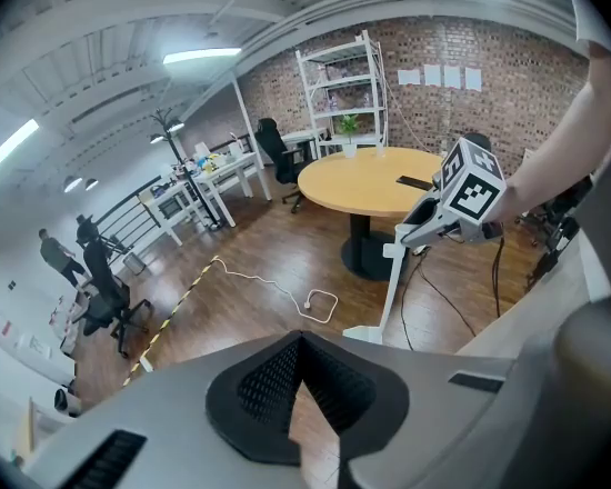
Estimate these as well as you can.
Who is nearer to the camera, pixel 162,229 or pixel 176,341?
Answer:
Pixel 176,341.
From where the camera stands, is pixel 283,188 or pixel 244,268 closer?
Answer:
Pixel 244,268.
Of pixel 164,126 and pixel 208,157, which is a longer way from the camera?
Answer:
Pixel 208,157.
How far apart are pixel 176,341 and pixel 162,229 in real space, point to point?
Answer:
257 centimetres.
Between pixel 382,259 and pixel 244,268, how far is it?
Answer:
124 centimetres.
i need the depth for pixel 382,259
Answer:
130 centimetres.
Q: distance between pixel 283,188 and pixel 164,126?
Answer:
198 centimetres.
